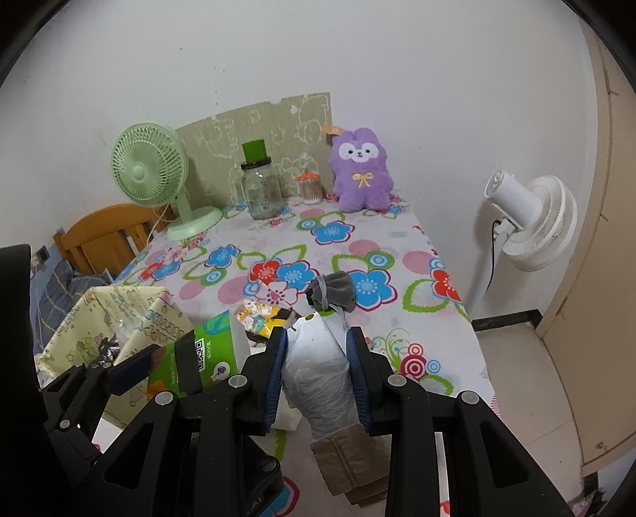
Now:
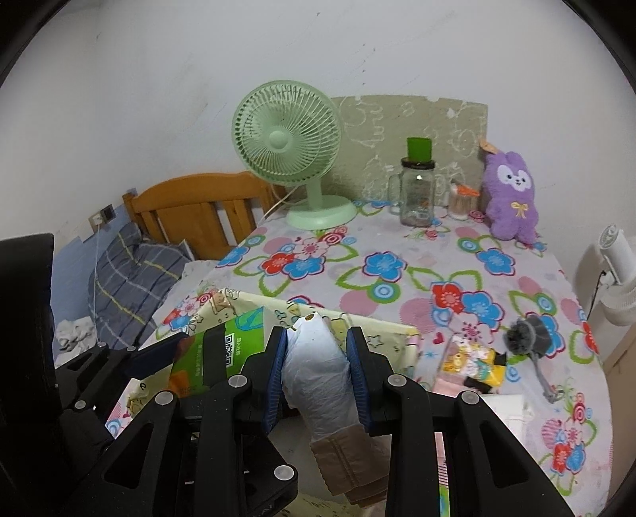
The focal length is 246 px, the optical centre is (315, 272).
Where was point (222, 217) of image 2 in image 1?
[131, 242]
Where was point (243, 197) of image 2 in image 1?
[141, 221]
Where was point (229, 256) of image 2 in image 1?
[123, 272]
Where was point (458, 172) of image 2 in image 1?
[310, 160]
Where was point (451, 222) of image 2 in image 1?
[301, 208]
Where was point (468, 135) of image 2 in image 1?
[313, 125]
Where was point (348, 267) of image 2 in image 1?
[195, 263]
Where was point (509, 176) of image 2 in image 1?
[350, 151]
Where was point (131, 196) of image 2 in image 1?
[60, 235]
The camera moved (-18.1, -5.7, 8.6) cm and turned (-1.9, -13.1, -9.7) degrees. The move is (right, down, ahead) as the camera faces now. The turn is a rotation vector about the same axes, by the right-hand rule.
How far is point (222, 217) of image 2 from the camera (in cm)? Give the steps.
Match in image 1: (131, 242)
Lens distortion: too large to triangulate
Depth by eye ≈ 85.2 cm
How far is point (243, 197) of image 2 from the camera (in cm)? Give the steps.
Match in image 1: (141, 221)
Lens distortion: too large to triangulate
Depth by eye ≈ 72.9 cm
